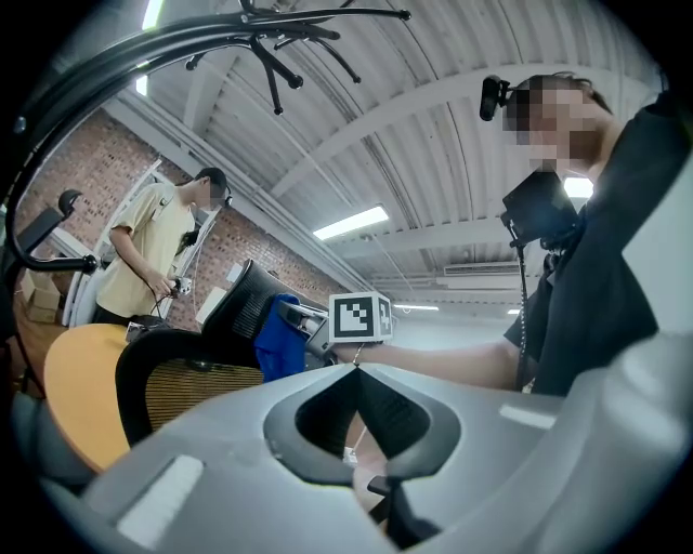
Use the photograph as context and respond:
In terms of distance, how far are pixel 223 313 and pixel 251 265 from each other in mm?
80

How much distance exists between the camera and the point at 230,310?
192mm

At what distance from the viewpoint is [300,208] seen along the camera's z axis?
2694 millimetres

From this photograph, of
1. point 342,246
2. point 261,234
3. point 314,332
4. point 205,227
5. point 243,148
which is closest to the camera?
point 314,332

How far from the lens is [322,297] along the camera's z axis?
3.56 meters

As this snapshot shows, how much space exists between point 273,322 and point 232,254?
264.2 centimetres

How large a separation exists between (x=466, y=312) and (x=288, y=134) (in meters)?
5.02

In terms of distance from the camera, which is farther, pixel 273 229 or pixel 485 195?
pixel 273 229

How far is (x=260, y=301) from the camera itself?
24.8 centimetres

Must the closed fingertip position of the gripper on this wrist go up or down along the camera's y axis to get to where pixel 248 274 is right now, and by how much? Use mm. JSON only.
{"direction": "up", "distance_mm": 63}

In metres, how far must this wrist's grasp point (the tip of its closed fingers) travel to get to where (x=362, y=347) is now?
0.11

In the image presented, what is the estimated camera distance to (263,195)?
2.10 meters

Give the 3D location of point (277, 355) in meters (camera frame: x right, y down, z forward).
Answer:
(-0.128, 0.130, 0.257)

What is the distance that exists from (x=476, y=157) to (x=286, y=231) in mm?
3036

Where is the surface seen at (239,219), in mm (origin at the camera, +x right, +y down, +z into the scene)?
(-1827, -1020, 2289)

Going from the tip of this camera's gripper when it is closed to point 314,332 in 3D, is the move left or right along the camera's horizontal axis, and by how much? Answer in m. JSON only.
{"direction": "left", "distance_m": 0.059}

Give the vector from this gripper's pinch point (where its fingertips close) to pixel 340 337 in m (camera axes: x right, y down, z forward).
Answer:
(-0.022, 0.019, 0.093)

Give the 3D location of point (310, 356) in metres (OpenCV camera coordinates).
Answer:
(-0.063, 0.117, 0.235)

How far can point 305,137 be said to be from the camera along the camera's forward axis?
61.11 inches

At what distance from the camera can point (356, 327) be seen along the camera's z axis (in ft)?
0.67

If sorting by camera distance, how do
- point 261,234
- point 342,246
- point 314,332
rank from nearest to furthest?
point 314,332 → point 261,234 → point 342,246

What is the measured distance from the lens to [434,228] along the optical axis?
2220 millimetres

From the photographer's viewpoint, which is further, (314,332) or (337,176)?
(337,176)

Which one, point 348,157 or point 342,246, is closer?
point 348,157

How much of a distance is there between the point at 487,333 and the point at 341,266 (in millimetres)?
4007

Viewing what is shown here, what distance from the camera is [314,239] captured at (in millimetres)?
2938

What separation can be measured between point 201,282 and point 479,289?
15.620 feet
